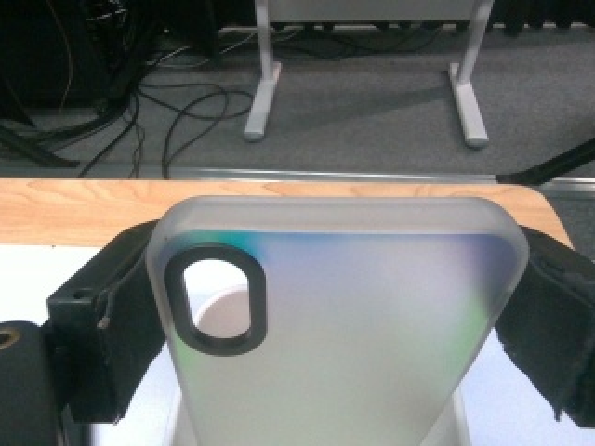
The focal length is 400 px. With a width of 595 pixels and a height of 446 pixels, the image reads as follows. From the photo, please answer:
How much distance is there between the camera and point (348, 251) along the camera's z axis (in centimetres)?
6.5

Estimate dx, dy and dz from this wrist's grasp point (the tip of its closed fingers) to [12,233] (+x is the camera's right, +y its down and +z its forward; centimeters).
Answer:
(-25.4, 0.1, 22.9)

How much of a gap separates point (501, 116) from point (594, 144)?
0.438 meters

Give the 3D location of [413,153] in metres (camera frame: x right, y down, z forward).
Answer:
(0.382, -0.230, 1.341)

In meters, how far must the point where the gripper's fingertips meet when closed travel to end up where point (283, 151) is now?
1.277

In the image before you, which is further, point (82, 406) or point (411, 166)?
point (411, 166)

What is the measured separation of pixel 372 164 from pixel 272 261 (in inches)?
50.68

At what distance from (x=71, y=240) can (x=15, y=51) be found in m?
1.184

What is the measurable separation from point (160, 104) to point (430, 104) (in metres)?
1.027

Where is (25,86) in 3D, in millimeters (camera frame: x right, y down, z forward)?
(-871, -437, 1250)

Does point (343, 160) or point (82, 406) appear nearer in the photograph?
point (82, 406)

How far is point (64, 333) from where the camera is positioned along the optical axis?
0.214 ft

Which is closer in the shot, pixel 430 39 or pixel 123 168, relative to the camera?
pixel 123 168

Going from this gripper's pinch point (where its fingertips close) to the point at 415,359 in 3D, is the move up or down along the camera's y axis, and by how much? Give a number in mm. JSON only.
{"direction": "down", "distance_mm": 19}

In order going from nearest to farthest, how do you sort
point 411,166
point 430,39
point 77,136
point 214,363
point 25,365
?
point 25,365 → point 214,363 → point 411,166 → point 77,136 → point 430,39

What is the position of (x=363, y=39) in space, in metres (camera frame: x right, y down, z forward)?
(0.297, -0.828, 1.826)

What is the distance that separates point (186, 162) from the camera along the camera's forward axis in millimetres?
1340

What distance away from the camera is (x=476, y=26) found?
4.435ft

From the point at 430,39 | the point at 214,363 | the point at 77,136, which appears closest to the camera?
the point at 214,363

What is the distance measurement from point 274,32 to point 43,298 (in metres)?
1.875

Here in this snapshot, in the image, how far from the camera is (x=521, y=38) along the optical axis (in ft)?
5.900

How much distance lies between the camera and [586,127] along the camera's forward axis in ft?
4.576

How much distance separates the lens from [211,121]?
4.849ft

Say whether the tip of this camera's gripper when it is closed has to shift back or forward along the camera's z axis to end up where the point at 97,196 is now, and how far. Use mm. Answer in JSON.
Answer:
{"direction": "forward", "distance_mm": 256}

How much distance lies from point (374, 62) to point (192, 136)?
2.756 ft

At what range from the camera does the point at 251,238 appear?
63 mm

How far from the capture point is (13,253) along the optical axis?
0.302 meters
